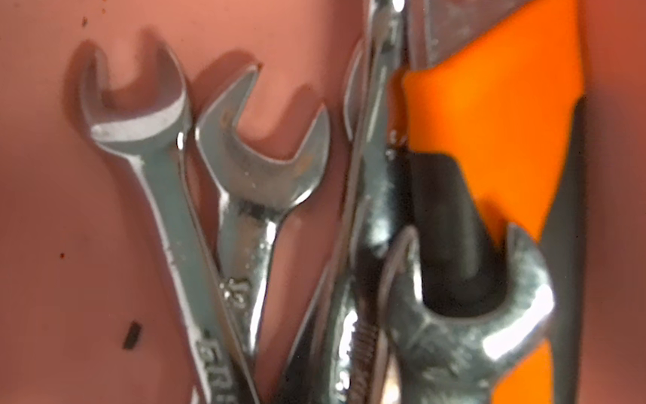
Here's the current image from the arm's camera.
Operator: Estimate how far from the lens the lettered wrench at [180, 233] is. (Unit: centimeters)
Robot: around 9.5 cm
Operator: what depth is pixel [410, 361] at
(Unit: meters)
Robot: around 0.093 m
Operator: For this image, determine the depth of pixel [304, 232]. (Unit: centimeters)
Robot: around 10.8 cm
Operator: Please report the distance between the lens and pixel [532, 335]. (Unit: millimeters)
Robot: around 92 mm
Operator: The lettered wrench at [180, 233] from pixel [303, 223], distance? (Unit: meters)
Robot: around 0.026 m
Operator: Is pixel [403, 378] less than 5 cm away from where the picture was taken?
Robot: no
